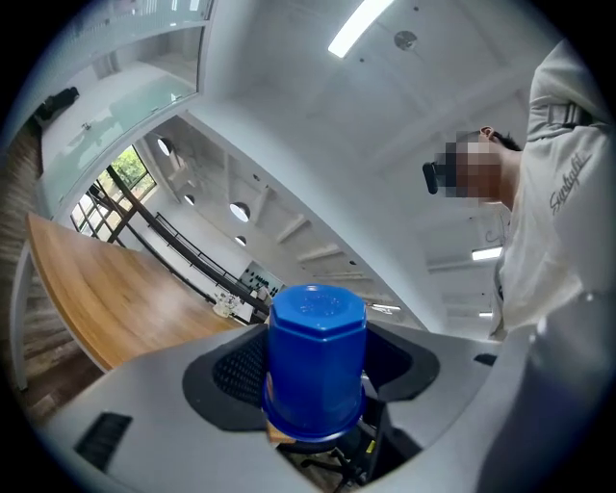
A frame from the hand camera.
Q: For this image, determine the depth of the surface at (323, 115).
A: From the viewpoint of this photo, the surface at (323, 115) is 1962 mm away.
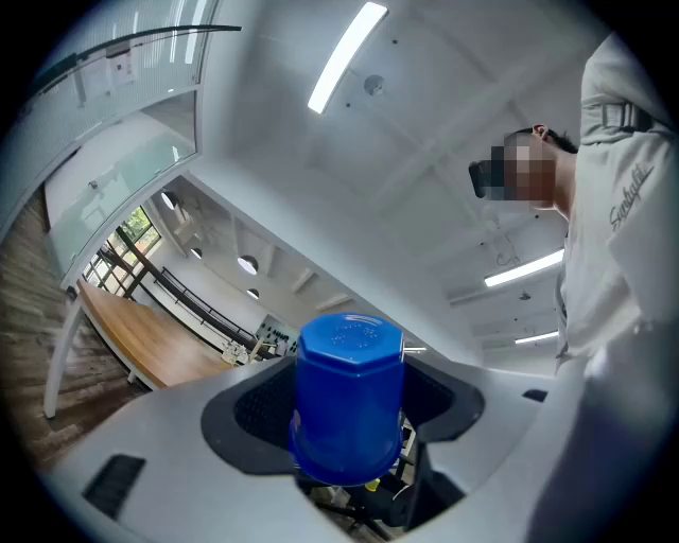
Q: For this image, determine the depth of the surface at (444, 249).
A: From the viewpoint of this photo, the surface at (444, 249) is 2703 mm away.
